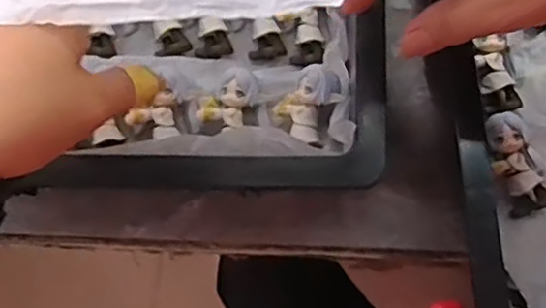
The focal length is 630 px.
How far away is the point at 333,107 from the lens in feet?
1.27

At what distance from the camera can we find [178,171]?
34.3cm

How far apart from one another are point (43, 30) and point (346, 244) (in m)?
0.24

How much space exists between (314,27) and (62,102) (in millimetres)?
219

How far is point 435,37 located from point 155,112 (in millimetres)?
179

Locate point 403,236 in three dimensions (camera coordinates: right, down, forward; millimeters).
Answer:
(87, 55, 415)

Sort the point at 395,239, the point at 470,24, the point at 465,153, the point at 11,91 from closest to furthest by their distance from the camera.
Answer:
1. the point at 11,91
2. the point at 470,24
3. the point at 465,153
4. the point at 395,239

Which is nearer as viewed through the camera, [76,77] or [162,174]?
[76,77]

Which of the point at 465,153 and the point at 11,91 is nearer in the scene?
the point at 11,91

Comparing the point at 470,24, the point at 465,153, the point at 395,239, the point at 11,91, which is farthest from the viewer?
the point at 395,239

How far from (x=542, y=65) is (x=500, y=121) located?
0.06m

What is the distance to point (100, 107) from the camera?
0.26 meters

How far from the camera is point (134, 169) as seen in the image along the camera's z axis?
34.0 cm

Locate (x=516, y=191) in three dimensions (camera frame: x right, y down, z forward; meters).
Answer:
(0.147, 0.022, 0.371)

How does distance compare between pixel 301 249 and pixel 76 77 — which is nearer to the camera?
pixel 76 77

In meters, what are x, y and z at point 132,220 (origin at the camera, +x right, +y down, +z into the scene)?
(-0.093, 0.045, 0.431)

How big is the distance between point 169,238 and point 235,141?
0.10 metres

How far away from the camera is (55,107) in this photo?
0.803ft

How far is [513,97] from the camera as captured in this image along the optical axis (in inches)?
15.18

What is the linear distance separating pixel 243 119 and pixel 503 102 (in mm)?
164

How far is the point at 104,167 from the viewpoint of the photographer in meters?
0.34

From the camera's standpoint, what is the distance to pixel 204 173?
0.34m

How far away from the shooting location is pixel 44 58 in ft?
0.80
